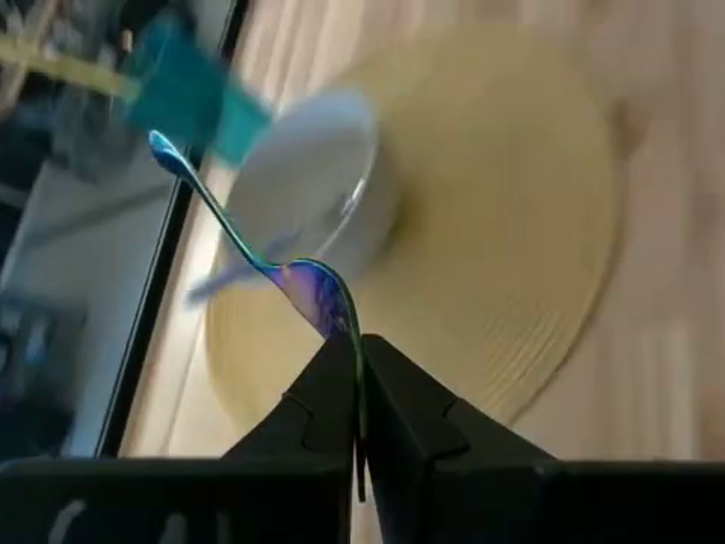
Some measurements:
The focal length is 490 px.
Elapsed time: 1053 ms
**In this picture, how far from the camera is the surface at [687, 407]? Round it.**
The camera sees the surface at [687, 407] at a depth of 0.22 m.

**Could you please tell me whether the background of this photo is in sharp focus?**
No, the background is noticeably blurry.

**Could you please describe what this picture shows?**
A black gripper holds a shiny, multicoloured metal utensil above a wooden surface with a pale bowl and a round tan placemat on it.

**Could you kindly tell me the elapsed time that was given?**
The elapsed time given is 1053 ms.

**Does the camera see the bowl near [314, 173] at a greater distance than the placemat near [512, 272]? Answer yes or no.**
Yes

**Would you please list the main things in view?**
Gripper, iridescent utensil, bowl, round placemat, teal object, wooden surface

